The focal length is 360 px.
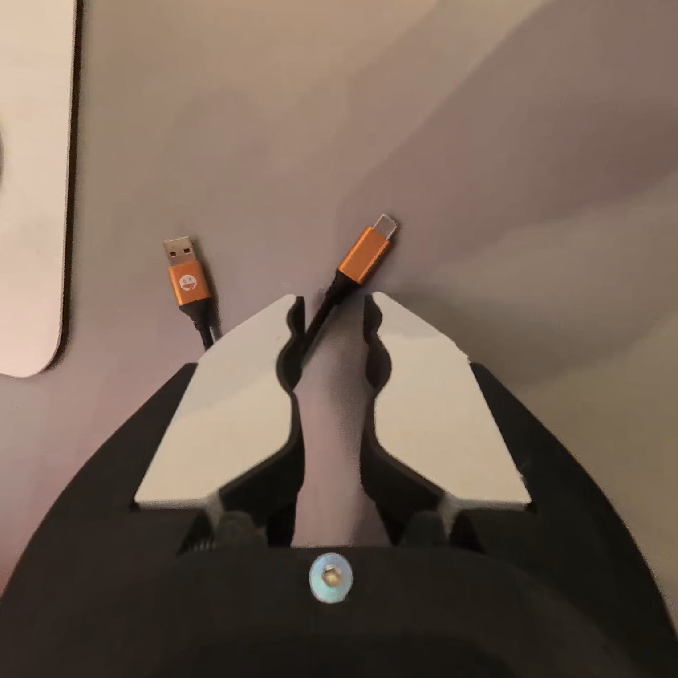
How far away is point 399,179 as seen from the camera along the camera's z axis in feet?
0.458

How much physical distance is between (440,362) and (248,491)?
5.5 cm

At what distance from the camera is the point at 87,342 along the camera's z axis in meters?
0.184

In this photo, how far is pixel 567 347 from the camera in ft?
0.427

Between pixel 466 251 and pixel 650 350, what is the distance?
0.228ft

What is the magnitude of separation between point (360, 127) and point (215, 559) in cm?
14.9

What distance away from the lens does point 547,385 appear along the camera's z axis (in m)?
0.133

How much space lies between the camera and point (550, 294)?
0.130 m

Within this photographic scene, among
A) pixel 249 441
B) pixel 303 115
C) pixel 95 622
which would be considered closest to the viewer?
pixel 95 622

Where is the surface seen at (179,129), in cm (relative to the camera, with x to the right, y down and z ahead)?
(-7.3, -9.7, 16.1)

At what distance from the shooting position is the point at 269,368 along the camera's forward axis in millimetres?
90

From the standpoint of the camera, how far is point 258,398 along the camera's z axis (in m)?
0.083

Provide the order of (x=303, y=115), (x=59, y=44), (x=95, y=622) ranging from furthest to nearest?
(x=59, y=44), (x=303, y=115), (x=95, y=622)

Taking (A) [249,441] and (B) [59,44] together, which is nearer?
(A) [249,441]

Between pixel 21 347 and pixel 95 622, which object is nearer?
pixel 95 622

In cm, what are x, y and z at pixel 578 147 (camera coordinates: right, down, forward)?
(8.4, -6.7, 12.4)

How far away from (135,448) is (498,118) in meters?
0.153

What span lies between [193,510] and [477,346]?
11.2 cm

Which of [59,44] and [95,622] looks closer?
[95,622]

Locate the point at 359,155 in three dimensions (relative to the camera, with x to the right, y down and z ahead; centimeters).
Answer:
(0.9, -7.4, 14.2)

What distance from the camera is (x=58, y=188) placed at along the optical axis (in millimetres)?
175

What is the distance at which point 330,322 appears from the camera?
0.152m
